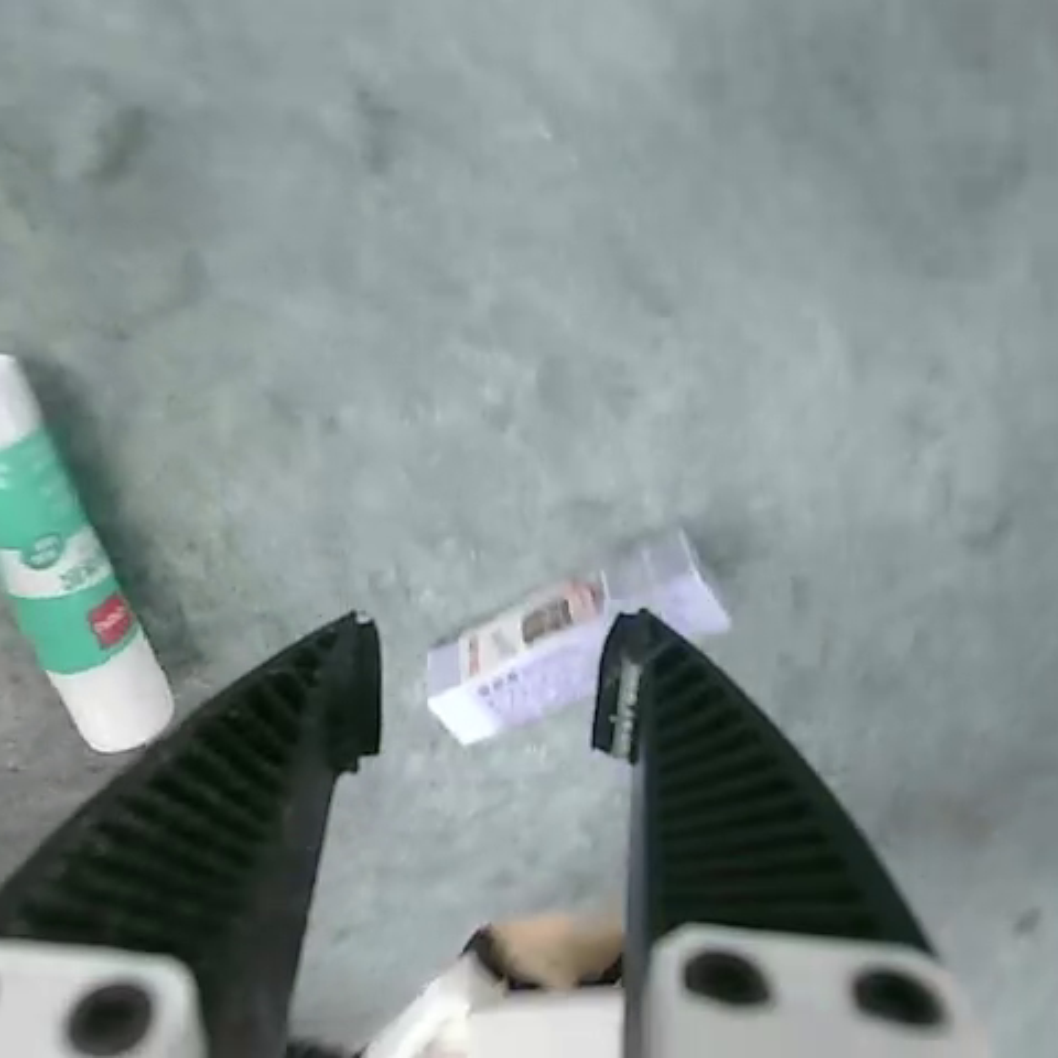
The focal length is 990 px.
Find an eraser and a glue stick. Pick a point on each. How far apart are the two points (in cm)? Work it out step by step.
Eraser: pixel (574, 635), depth ≈ 19.2 cm
Glue stick: pixel (31, 552), depth ≈ 18.1 cm
Offset across the image ≈ 10.1 cm
Depth offset = 19.2 - 18.1 = 1.1 cm
Total distance = √(offset across the image² + depth offset²) = √(10.1² + 1.1²) = 10.2 cm
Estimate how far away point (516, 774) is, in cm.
22.6
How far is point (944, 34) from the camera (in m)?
0.146
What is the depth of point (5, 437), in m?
0.172
